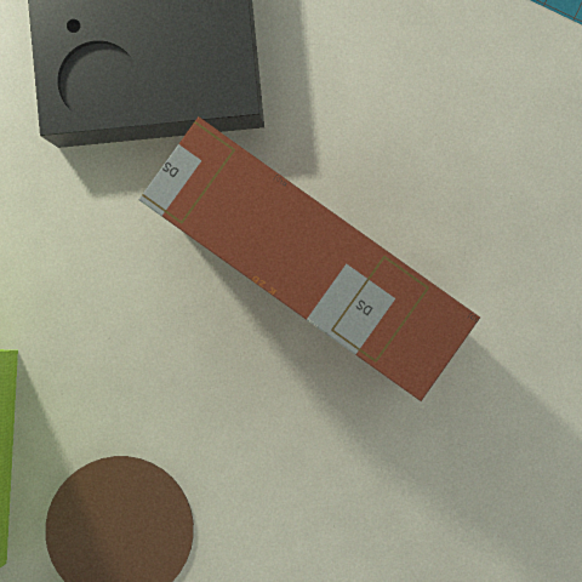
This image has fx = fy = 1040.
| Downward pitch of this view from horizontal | 87 deg |
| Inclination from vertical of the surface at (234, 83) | 90 deg |
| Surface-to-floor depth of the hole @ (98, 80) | 0.006 m |
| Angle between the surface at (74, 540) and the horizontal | 0 deg |
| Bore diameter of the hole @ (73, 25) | 0.009 m |
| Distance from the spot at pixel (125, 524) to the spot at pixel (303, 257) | 0.244 m |
